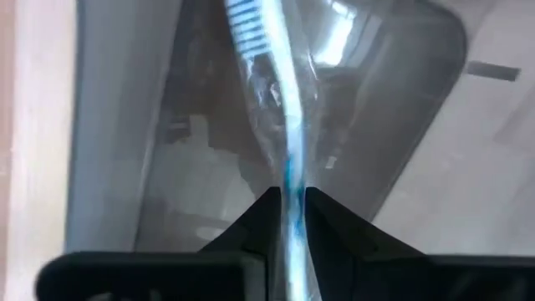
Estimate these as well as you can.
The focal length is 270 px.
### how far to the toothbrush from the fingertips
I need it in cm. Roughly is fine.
7

